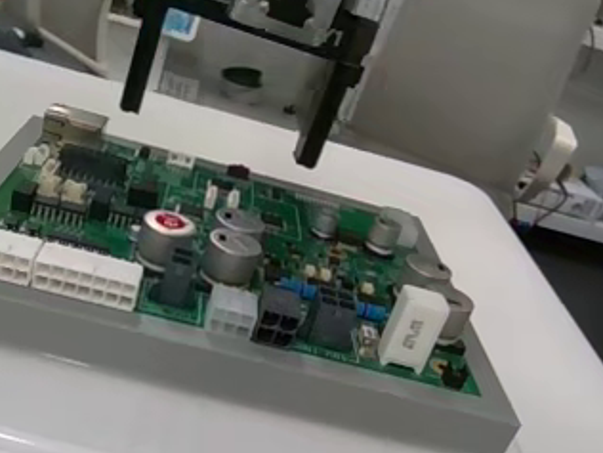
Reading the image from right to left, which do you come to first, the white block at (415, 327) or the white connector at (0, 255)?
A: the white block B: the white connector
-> A
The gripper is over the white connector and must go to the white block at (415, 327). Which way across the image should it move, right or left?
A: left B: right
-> B
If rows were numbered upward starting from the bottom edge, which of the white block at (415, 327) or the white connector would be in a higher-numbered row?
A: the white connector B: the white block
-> A
